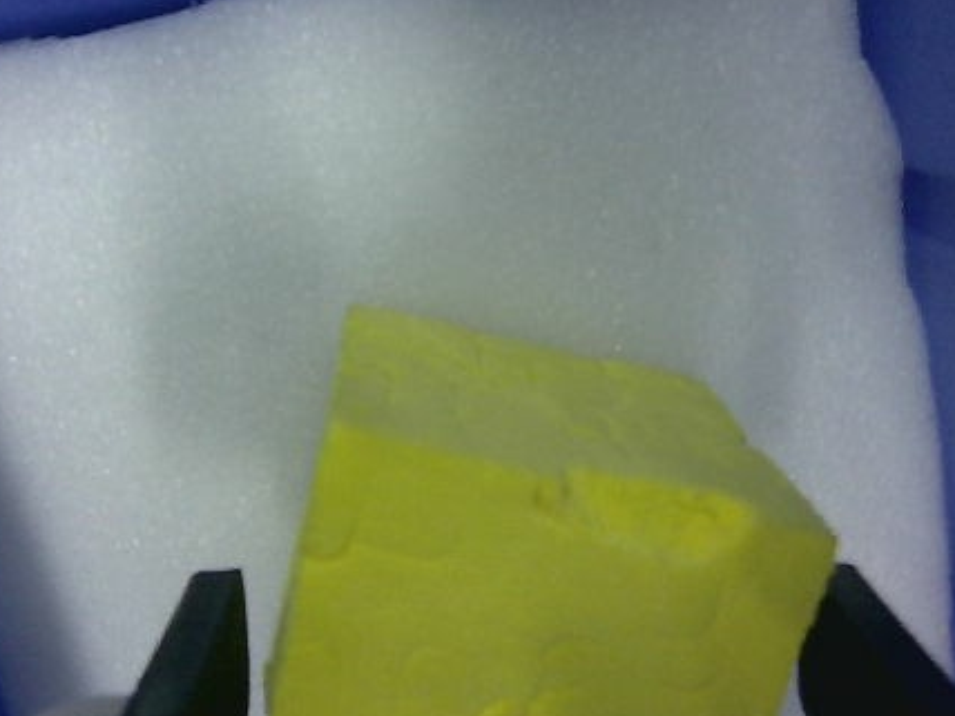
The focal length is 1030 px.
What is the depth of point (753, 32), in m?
0.168
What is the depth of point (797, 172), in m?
0.172
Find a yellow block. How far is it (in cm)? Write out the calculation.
Location: (543, 567)
Edges: (301, 533), (802, 641)
Span in the image = √((802 − 301)² + (641 − 533)²) = 513 px
True span ≈ 6.0 cm
Depth = focal length × true span / span in the image = 1030 × 6.0 / 513 = 12.0 cm
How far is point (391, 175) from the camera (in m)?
0.172
